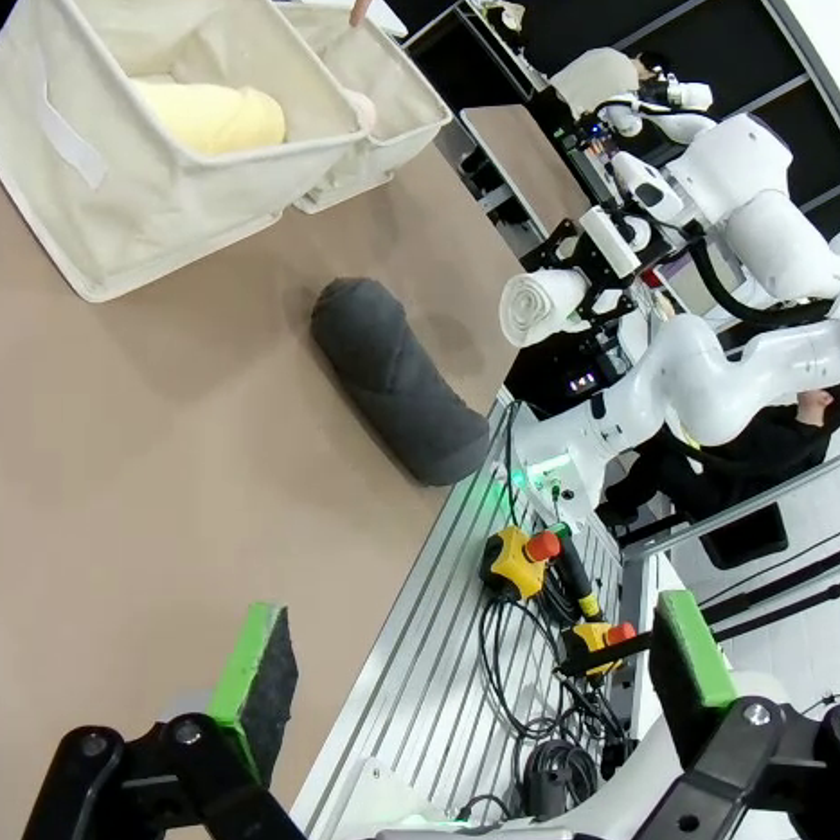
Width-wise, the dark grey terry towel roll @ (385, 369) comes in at 2.9 inches.
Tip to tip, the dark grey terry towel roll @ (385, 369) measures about 8.2 inches.
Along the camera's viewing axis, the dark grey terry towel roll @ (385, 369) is 21.7 inches out.
